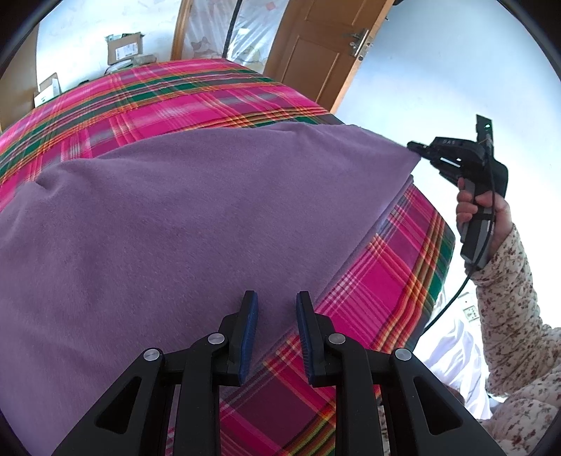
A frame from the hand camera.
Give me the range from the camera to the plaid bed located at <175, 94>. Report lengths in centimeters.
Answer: It's 26 centimeters away.
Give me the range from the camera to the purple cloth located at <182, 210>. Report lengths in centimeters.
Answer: It's 14 centimeters away.
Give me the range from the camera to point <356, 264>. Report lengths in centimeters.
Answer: It's 18 centimeters away.
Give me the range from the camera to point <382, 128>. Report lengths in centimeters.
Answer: It's 106 centimeters away.
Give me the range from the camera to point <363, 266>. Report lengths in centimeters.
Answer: It's 18 centimeters away.
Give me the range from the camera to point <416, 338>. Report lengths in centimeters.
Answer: It's 15 centimeters away.
